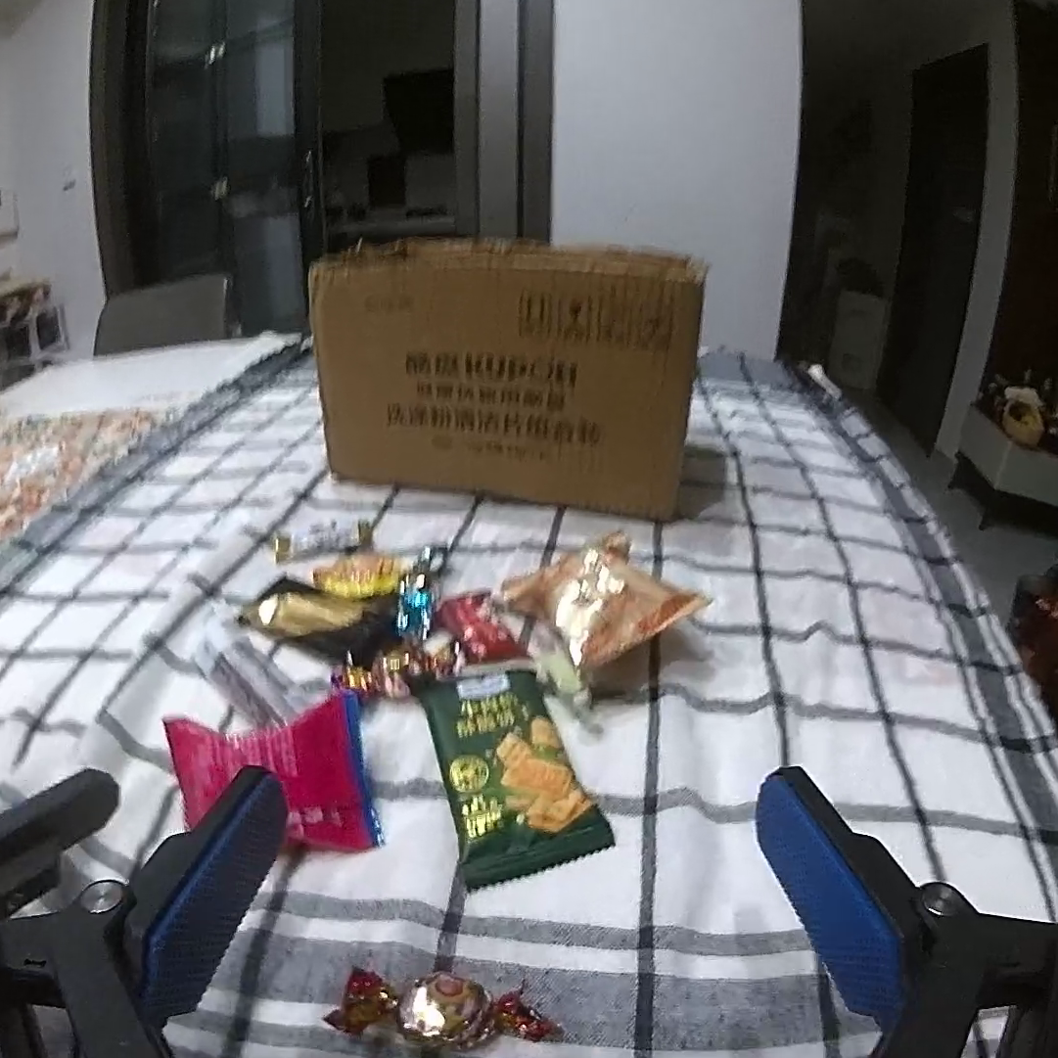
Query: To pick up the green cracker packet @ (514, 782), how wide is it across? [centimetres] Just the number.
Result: 4.6
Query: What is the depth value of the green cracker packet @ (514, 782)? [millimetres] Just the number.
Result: 207
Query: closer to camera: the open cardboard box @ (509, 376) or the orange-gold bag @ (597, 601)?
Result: orange-gold bag
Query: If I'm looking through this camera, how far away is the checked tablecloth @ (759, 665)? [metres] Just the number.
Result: 0.266
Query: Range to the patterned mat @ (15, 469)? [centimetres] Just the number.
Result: 49.3
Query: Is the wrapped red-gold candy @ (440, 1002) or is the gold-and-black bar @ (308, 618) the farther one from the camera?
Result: gold-and-black bar
